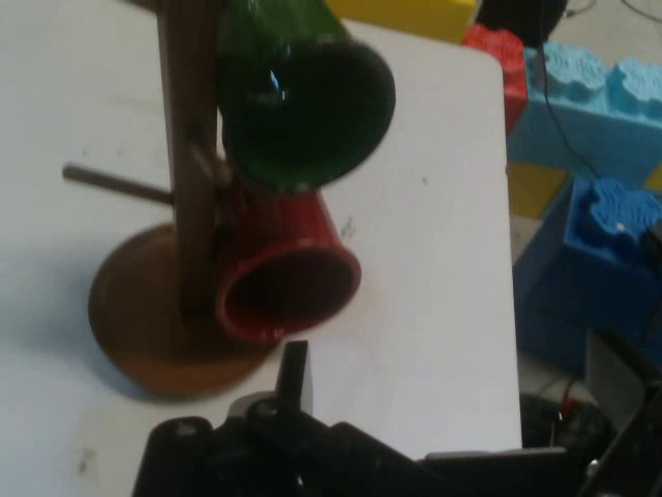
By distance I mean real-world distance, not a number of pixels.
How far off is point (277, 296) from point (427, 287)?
0.141m

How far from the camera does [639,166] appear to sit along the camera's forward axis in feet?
3.941

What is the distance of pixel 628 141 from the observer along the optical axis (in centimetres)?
116.0

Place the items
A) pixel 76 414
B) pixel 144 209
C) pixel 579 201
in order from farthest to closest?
pixel 579 201 → pixel 144 209 → pixel 76 414

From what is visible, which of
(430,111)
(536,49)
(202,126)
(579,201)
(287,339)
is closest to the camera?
(202,126)

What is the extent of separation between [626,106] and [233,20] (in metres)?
1.029

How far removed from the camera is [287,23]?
0.921 feet

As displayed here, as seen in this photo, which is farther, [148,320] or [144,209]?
[144,209]

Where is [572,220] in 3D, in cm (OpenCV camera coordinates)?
(37.1, -4.2, 97.0)

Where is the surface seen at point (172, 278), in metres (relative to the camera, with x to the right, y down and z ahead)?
(-0.125, 0.024, 0.490)

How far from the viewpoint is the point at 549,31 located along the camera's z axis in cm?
113.8

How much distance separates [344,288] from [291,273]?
2.43 inches

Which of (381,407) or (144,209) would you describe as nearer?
(381,407)

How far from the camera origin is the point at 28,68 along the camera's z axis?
1.990 feet

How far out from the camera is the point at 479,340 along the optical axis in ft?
1.706

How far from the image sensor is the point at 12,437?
0.412 metres

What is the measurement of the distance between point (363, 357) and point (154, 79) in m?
0.354

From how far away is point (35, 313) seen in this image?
46.5 centimetres

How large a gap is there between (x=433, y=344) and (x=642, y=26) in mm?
1932

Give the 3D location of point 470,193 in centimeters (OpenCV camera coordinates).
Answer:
(13.6, -5.4, 61.7)

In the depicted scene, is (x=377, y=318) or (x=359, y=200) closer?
(x=377, y=318)

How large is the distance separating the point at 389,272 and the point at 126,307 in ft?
0.713

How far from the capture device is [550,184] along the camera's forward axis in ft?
4.233
